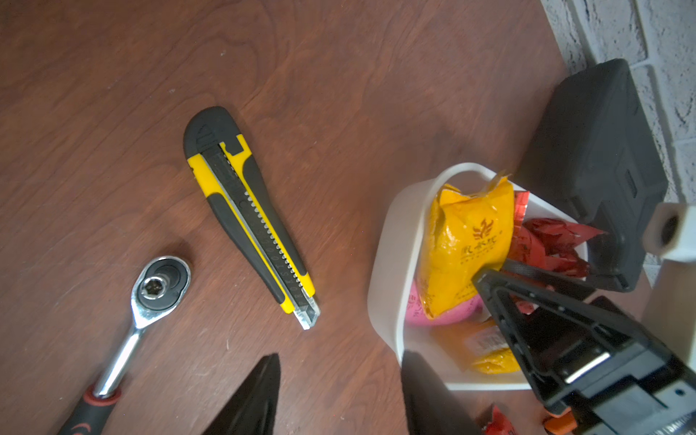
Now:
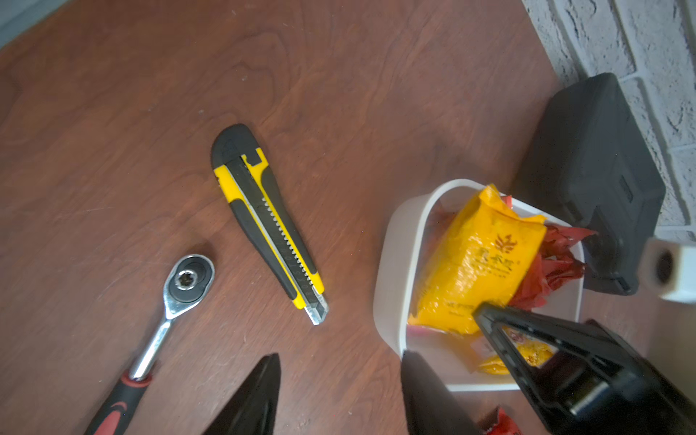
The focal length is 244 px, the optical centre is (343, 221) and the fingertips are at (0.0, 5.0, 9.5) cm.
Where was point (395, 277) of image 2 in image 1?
[391, 274]
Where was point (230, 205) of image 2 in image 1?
[207, 200]
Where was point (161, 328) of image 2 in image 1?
[129, 339]
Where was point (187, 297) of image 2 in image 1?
[159, 304]
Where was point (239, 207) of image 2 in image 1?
[217, 203]
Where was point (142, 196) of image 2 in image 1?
[104, 189]
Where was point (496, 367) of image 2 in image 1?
[490, 365]
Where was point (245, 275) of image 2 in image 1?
[227, 277]
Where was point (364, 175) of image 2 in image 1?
[360, 167]
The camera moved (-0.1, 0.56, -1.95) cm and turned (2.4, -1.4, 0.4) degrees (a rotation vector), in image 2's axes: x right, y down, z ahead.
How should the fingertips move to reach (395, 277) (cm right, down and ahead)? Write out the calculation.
Same point in image 1: (391, 274)
Lens distortion: small
Corrected for the turn = (391, 274) rotated by (-2.4, 1.4, -0.4) degrees = (398, 285)
Disparity in y = 285 - 277 = 8 px, too small to triangulate
Depth by eye: about 20.6 cm
Right of the camera: about 4.4 cm
Down from the camera: about 4.4 cm
From the fingertips = (right, down, depth) - fingertips = (4.4, 4.4, 20.6) - (0.0, 5.0, 9.5) = (4.4, -0.6, 11.1) cm
Between the fingers? no
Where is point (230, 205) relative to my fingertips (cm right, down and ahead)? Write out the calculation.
Same point in image 1: (207, 200)
Lens distortion: small
Corrected for the turn = (207, 200) rotated by (-2.4, 1.4, -0.4) degrees = (215, 211)
Disparity in x = 215 - 230 = -15 px
Pixels from centre = 215 - 343 = -128 px
Depth = (focal length * move right - pixels from centre * move ahead) / disparity = (244 * (-0.1) - (-128) * (-1.95)) / (-15) = (-24.4 - 249.6) / (-15) = -274 / (-15) = 18.3 cm
Right of the camera = (x - centre x) * depth / focal length = (230 - 343) * 18.3 / 244 = -8.5 cm
Down from the camera = (y - centre y) * depth / focal length = (205 - 221) * 18.3 / 244 = -1.2 cm
From the fingertips = (right, down, depth) - fingertips = (-8.5, -1.2, 18.3) - (0.0, 5.0, 9.5) = (-8.5, -6.2, 8.8) cm
Between the fingers? no
